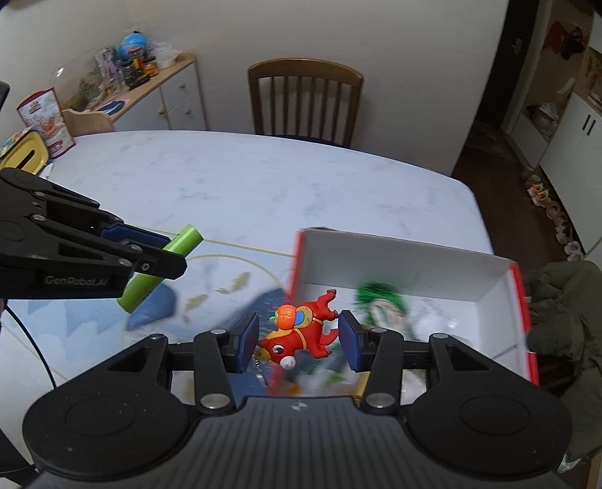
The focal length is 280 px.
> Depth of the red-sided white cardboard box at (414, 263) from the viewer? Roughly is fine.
32 centimetres.
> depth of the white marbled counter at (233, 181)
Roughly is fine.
51 centimetres.
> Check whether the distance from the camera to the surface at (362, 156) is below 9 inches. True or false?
False.
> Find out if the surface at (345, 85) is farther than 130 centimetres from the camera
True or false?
False.
